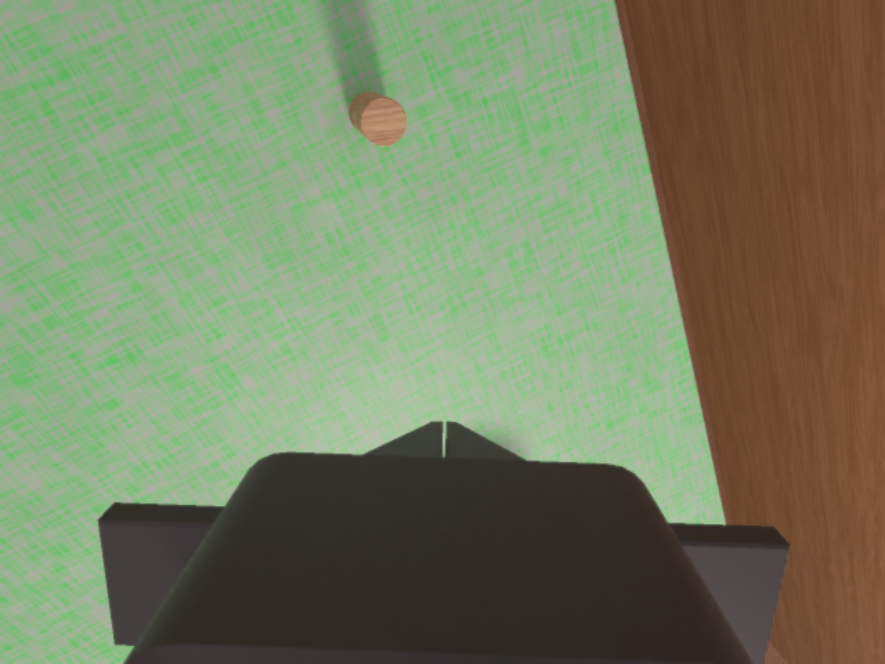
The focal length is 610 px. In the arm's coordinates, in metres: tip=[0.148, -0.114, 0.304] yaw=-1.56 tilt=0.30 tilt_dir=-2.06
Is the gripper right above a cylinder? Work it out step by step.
Cylinder: pixel (378, 118)
Going straight down, the gripper lands at: (337, 205)
Gap right in the picture ≈ 0.018 m
Gap up in the picture ≈ 0.058 m
Picture right, in the arm's axes = (cos(yaw), sin(yaw)) = (cos(-1.56), sin(-1.56)) = (0.011, -1.000)
Picture up, in the arm's axes = (-sin(yaw), cos(yaw)) = (1.000, 0.011)
Move = gap right × picture right + gap up × picture up = 0.018 × (0.011, -1.000) + 0.058 × (1.000, 0.011) = (0.058, -0.017) m
New position = tip + move = (0.148, -0.114) + (0.058, -0.017) = (0.206, -0.131) m
Distance to move = √(0.058² + (-0.017)²) = 0.060 m
Lined up (within 0.02 m)? 0.060 ≥ 0.02, so no
